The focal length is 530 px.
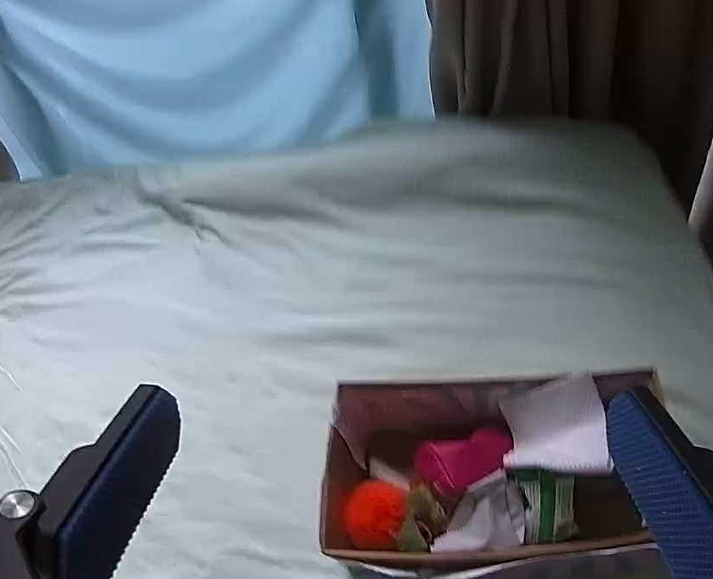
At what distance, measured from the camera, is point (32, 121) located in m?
1.104

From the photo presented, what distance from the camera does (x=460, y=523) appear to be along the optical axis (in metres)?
0.424

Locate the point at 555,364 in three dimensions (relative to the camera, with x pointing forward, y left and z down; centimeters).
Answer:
(54.5, -21.5, 8.5)

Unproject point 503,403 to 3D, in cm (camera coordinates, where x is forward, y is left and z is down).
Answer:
(46.7, -13.4, 10.7)

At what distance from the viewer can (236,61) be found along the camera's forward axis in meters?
0.977

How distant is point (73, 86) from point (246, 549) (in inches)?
40.94

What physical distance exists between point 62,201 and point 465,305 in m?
0.789

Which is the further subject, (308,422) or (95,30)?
(95,30)

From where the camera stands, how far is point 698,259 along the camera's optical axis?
57.3 centimetres

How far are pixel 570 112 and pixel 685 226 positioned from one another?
32.4 cm

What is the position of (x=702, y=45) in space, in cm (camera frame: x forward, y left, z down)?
(64.4, -55.1, -38.0)

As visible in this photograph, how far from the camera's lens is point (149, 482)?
99 millimetres

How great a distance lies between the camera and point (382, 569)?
38.3cm

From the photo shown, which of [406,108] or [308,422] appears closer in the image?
[308,422]

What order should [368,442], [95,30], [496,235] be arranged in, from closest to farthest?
1. [368,442]
2. [496,235]
3. [95,30]

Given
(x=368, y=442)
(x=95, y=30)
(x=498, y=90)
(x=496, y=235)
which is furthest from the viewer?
(x=95, y=30)

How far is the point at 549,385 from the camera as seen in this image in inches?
17.47

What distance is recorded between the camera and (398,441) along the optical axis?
1.721ft

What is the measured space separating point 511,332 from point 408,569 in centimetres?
29.9

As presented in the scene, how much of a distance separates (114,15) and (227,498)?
36.37 inches

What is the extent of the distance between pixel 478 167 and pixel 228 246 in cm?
37.6

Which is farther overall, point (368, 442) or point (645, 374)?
point (368, 442)

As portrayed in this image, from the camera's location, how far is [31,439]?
0.606m
